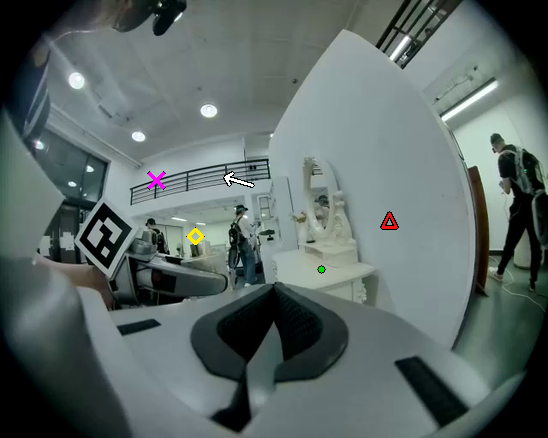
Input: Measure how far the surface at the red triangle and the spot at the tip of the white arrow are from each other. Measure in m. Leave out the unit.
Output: 4.73
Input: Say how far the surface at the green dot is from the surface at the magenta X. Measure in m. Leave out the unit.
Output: 6.49
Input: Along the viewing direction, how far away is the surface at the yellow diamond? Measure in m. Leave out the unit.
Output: 5.48
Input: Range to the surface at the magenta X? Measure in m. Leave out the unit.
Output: 4.12
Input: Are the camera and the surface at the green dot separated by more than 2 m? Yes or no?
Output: no
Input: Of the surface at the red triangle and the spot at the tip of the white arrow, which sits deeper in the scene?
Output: spot at the tip of the white arrow
